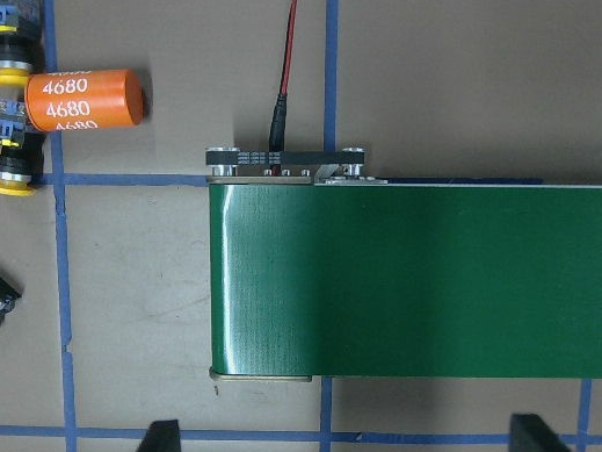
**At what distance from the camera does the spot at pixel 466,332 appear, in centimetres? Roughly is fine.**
41

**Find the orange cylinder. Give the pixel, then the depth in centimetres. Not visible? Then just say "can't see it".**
86,100, 43 cm

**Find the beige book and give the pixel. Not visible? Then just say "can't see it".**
can't see it

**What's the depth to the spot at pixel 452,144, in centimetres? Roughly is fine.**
47

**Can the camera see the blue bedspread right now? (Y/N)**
N.

